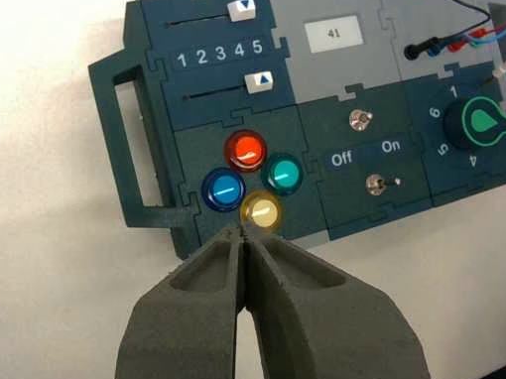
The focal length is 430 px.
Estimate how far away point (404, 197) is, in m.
0.350
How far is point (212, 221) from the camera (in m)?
0.310
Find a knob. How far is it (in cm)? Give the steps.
Location: (478, 123)
Edge pixels: (479, 96), (487, 146)
Apparent size = sqrt((487 - 479)^2 + (146 - 96)^2) = 51 px
Actual size: about 4.1 cm
Distance from the camera = focal length * actual size / apparent size = 430 * 4.1 / 51 = 34.6 cm
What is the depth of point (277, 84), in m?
0.330
